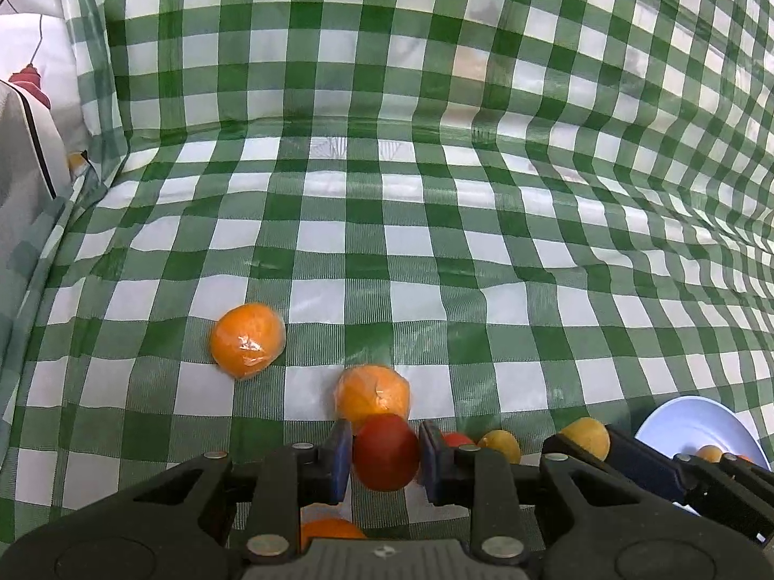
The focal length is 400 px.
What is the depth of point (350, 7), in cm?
24.8
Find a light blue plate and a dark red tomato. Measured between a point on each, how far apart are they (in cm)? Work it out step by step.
Light blue plate: at (688, 423), depth ≈ 21.3 cm
Dark red tomato: at (385, 443), depth ≈ 13.4 cm
Offset in the image plane ≈ 21.2 cm
Depth offset = 21.3 - 13.4 = 7.9 cm
Total distance = √(offset in the image plane² + depth offset²) = √(21.2² + 7.9²) = 22.6 cm
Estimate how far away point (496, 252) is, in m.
0.282
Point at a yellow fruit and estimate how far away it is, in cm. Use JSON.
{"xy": [587, 433], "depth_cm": 15.4}
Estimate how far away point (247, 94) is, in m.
0.290
